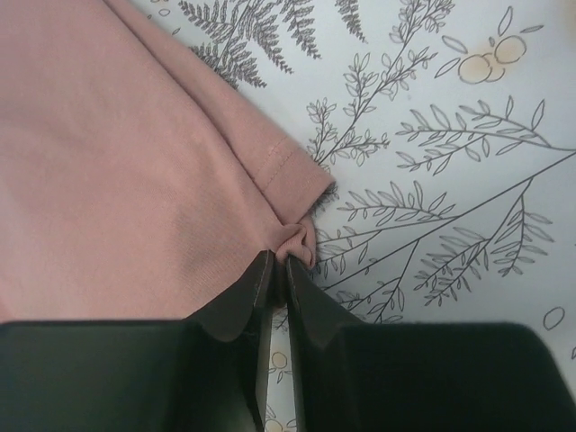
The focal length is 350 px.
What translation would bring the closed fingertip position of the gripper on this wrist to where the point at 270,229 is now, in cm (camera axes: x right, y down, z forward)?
(-0.3, -1.4, -0.8)

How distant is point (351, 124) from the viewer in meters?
0.134

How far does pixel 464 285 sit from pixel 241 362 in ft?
0.309

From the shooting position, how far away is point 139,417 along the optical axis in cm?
2.9

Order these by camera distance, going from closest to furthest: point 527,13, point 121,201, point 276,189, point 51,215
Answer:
point 527,13
point 276,189
point 121,201
point 51,215

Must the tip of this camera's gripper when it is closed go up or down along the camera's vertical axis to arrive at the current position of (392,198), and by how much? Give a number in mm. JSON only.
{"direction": "up", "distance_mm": 26}

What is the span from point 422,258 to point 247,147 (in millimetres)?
80

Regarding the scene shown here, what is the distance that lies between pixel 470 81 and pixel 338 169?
5.3cm

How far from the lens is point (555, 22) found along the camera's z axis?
10.3 cm

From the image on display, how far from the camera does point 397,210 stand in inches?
5.15

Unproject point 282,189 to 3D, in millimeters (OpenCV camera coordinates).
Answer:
(0, -12, 143)

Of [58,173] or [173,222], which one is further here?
[58,173]

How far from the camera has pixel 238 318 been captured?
81mm

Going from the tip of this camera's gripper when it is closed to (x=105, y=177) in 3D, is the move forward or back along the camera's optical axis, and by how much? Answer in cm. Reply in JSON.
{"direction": "forward", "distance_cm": 2.3}

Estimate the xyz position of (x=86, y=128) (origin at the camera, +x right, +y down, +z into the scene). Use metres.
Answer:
(-0.096, -0.045, 0.174)

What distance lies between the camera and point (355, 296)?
143mm

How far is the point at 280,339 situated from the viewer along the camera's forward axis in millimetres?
162

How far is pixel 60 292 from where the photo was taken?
0.631ft

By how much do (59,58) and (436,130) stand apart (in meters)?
0.182

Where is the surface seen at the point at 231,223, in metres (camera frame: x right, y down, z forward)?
(-0.021, 0.002, 0.149)

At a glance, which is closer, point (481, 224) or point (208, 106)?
point (481, 224)

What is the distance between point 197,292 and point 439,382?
13.6 centimetres

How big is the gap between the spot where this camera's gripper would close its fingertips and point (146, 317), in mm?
71

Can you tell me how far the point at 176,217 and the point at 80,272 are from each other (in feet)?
0.240

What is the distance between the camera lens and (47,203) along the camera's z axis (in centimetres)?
18.9

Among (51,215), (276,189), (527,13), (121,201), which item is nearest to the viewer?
(527,13)

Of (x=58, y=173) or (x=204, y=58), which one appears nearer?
(x=204, y=58)
